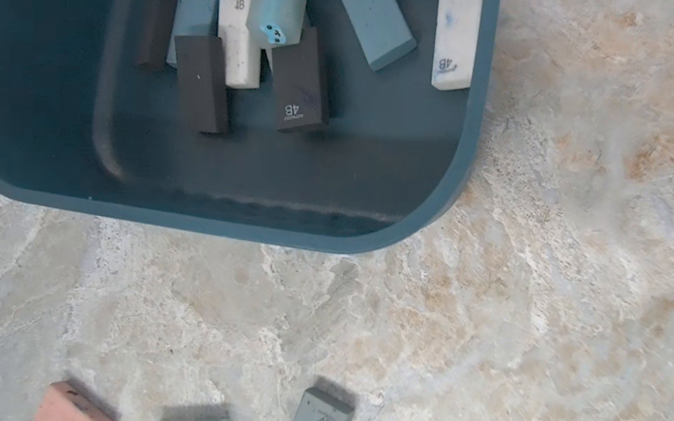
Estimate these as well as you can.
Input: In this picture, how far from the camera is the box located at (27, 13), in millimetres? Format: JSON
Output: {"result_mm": 283}
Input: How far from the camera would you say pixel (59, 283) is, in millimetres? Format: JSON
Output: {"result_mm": 323}
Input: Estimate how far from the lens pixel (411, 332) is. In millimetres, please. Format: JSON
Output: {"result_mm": 229}
